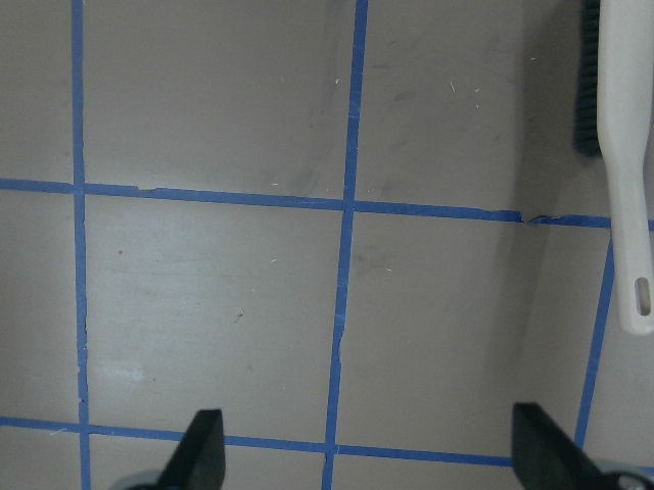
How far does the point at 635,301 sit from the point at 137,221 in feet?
1.342

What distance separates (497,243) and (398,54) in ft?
0.606

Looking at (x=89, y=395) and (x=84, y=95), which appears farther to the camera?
(x=89, y=395)

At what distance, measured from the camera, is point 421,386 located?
0.450 m

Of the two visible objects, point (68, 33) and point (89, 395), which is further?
point (89, 395)

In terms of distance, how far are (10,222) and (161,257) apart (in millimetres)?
143

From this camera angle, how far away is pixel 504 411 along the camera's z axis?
0.451 metres

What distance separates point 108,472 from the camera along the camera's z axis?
0.478 meters

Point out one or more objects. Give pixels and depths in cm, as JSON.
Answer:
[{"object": "brush", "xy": [625, 153], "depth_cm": 35.2}]

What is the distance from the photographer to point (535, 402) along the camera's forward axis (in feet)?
1.471

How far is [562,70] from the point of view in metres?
0.395

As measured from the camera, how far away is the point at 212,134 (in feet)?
1.359

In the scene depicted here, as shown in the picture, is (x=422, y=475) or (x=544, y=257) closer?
(x=544, y=257)

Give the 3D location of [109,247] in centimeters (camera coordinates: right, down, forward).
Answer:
(-20.1, 0.1, 43.6)

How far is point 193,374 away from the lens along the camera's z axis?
456 millimetres

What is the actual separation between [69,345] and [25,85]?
0.241m

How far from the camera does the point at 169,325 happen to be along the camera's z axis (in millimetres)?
447

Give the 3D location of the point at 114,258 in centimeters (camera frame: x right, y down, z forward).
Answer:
(-19.7, 1.1, 43.8)
